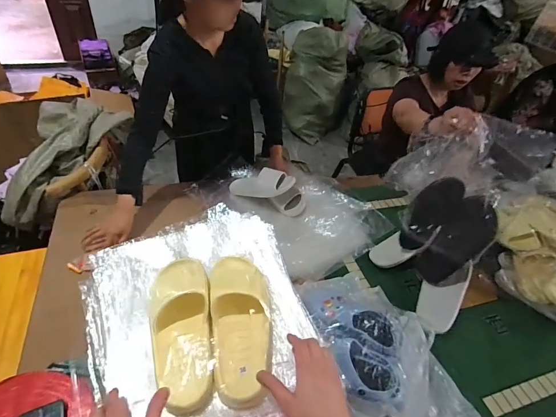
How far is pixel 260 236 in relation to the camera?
28.08 inches

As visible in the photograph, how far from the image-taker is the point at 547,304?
108.2 cm

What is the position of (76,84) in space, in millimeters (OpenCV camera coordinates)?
(-1508, -928, 2281)

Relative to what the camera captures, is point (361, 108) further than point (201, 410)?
Yes

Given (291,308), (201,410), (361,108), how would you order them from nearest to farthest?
(201,410) → (291,308) → (361,108)

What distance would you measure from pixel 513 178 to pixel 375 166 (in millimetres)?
666

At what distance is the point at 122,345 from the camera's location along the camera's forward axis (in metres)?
0.533

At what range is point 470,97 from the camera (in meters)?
1.805

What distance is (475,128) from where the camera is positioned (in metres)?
0.851

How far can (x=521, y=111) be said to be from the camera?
2.174 meters

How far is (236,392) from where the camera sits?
512mm

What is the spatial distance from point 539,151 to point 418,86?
743 millimetres

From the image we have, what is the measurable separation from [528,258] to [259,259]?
3.155 feet

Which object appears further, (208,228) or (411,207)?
(411,207)

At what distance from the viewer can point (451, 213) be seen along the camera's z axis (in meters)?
0.940

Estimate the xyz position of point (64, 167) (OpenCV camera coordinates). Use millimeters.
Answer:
(-802, -154, 1163)

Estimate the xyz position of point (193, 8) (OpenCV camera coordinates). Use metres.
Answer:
(-0.221, -0.518, 0.791)

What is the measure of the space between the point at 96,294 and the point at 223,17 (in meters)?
0.731

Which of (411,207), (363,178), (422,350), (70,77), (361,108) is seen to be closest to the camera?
(422,350)

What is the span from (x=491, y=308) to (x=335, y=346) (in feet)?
1.977

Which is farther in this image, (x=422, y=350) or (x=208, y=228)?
(x=422, y=350)

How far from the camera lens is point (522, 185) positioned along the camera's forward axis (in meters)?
1.530

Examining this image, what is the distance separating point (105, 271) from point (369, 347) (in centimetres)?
60.3
